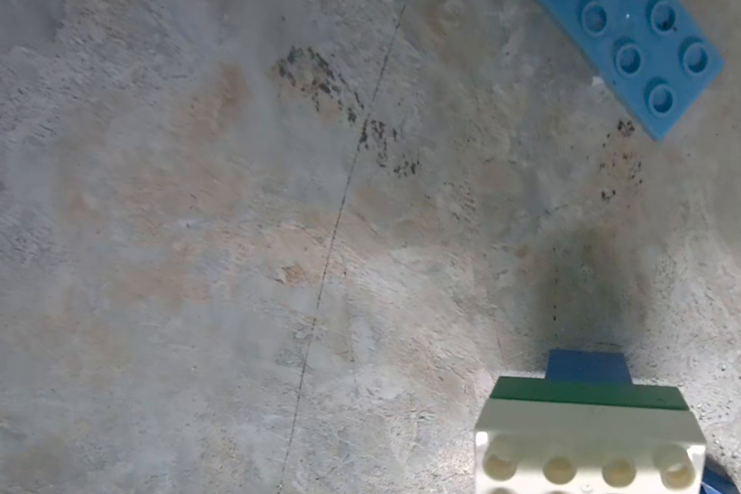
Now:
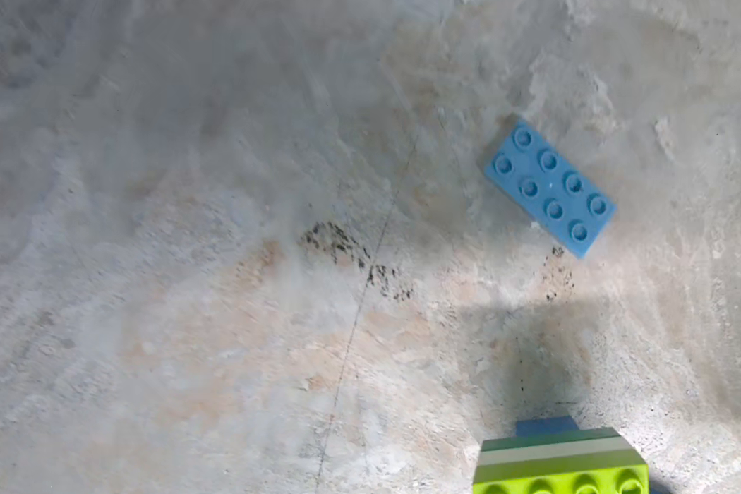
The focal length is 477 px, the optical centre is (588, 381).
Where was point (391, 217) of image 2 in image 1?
[393, 48]
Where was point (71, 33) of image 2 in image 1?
out of view
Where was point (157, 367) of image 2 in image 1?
[104, 228]
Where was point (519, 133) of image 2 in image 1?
out of view
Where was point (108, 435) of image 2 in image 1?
[58, 305]
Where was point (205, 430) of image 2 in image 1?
[166, 315]
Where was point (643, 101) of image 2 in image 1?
out of view
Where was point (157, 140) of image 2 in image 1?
out of view
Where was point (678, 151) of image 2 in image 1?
out of view
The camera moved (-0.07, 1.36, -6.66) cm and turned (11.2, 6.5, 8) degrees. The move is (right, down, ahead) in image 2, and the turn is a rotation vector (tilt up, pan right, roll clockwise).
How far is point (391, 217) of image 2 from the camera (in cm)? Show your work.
In image 1: (393, 48)
Lens distortion: small, but non-square pixels can throw off triangulation
Depth ≈ 24.3 cm
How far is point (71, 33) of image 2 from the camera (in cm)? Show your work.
In image 1: out of view, so can't triangulate
Depth ≈ 21.4 cm
